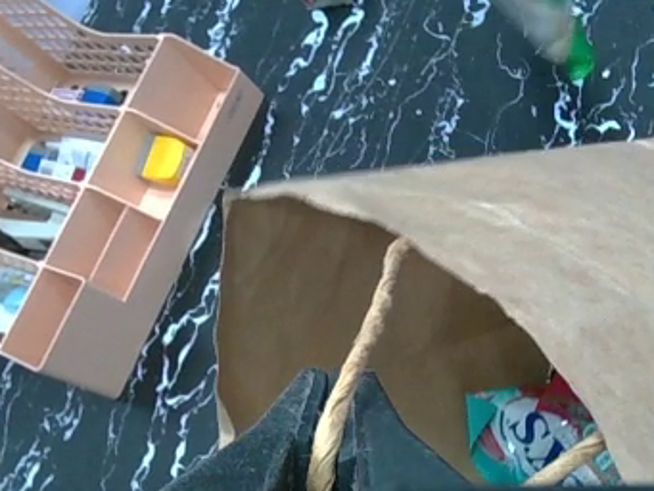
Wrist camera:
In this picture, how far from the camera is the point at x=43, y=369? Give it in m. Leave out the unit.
0.613

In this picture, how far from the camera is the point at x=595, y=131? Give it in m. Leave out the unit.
0.550

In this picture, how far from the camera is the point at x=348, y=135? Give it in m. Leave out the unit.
0.675

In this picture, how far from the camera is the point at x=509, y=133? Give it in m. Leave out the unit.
0.589

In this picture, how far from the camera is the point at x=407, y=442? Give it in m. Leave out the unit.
0.097

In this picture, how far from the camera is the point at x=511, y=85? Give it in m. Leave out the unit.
0.609

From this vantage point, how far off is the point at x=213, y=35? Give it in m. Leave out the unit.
0.845

